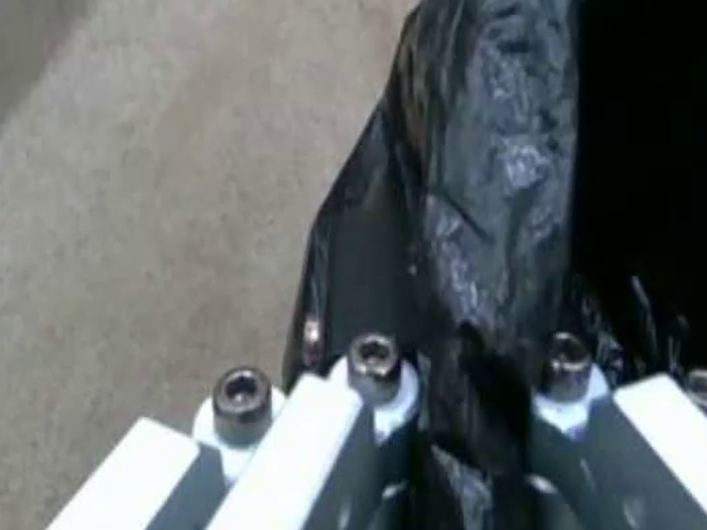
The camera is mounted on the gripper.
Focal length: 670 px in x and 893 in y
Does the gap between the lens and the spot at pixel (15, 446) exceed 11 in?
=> Yes
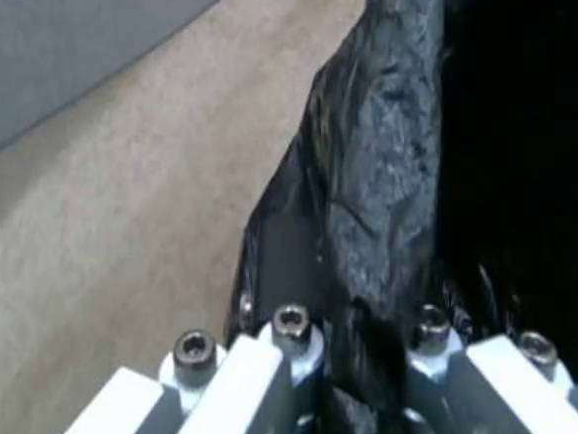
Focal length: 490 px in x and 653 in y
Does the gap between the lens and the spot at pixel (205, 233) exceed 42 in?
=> No
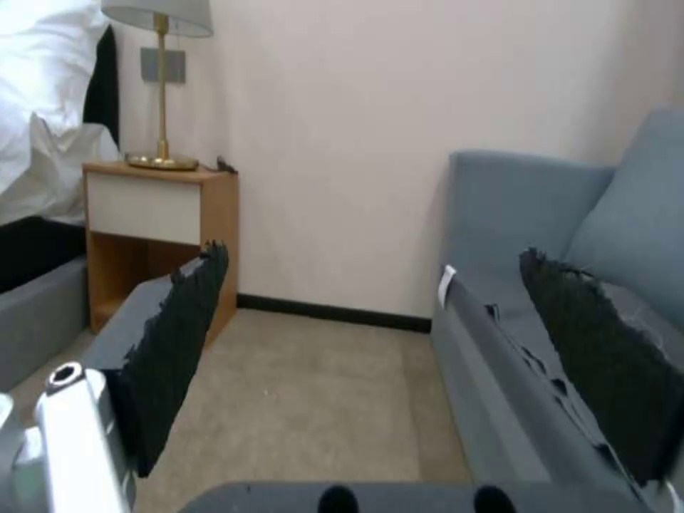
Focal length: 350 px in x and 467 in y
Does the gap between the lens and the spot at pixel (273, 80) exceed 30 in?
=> Yes
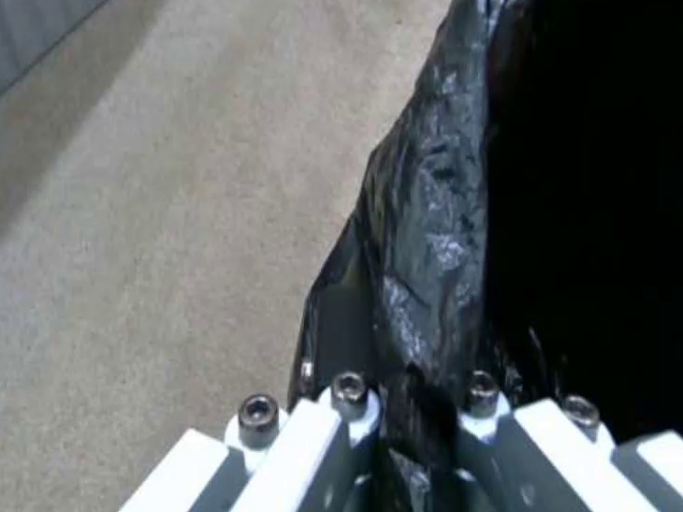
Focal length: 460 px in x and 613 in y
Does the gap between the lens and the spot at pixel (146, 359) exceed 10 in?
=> Yes
